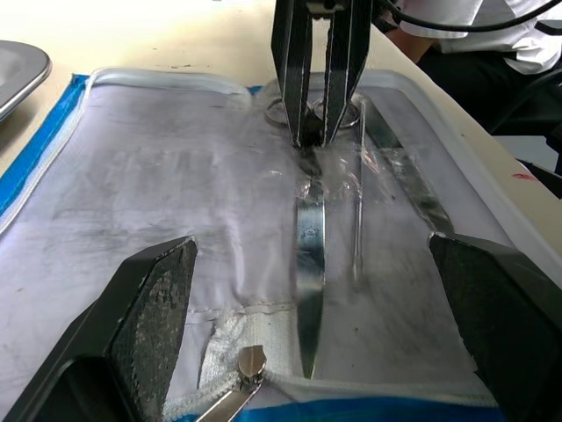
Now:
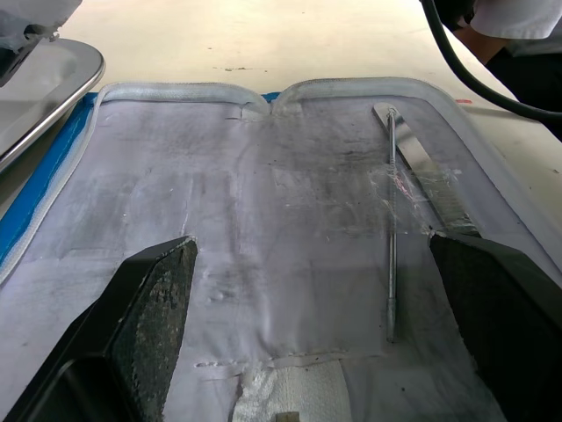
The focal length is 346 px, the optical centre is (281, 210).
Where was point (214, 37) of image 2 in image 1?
[157, 37]
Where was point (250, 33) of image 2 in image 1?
[193, 33]
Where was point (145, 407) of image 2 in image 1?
on the gripper
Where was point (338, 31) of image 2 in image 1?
hidden
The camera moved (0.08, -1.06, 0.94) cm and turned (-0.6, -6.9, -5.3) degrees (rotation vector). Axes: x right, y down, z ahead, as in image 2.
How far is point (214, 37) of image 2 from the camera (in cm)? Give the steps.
Same point in image 1: (157, 37)
Lens distortion: small
Without the rotation = (157, 37) rotated by (0.6, 6.9, 5.3) degrees = (218, 30)
Disparity in y = 30 − 37 = -7 px, too small to triangulate
Depth ≈ 25.1 cm
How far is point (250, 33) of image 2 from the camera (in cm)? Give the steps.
Same point in image 1: (193, 33)
Lens distortion: small
Without the rotation = (193, 33) rotated by (0.6, 6.9, 5.3) degrees = (252, 27)
Disparity in y = 27 − 33 = -6 px, too small to triangulate
Depth ≈ 25.8 cm
